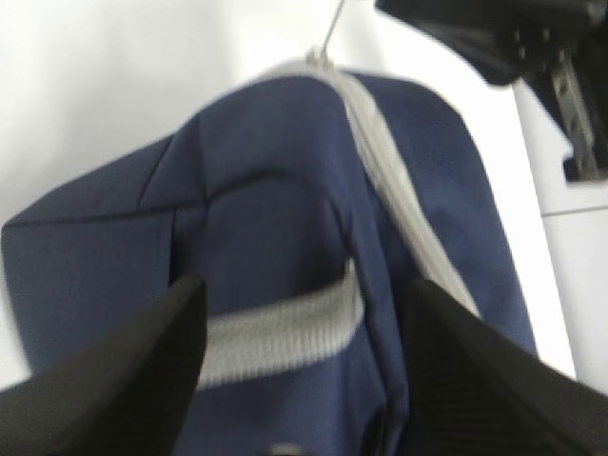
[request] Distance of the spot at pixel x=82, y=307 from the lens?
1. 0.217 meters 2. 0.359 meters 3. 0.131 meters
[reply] 1. 0.217 meters
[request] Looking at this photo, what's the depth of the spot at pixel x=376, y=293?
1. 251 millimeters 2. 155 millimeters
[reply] 2. 155 millimeters
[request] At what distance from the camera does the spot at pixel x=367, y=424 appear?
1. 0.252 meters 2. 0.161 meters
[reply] 2. 0.161 meters
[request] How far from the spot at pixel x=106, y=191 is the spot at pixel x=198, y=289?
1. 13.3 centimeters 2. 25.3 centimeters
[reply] 1. 13.3 centimeters
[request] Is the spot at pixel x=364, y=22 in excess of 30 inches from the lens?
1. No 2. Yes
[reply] 1. No
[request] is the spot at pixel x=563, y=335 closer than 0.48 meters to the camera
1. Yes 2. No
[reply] 2. No
